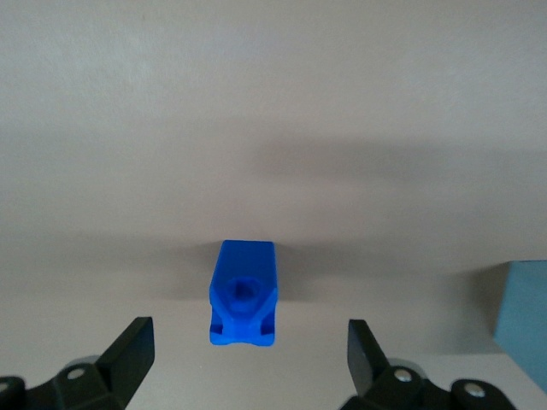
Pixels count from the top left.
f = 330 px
The actual distance between the surface at column 102, row 182 and the surface at column 70, row 116 is close to 0.055 m.
Measured from the camera, the surface at column 447, row 150 is 0.275 m away.
The distance from the camera to the surface at column 70, row 116 is 0.255 m.
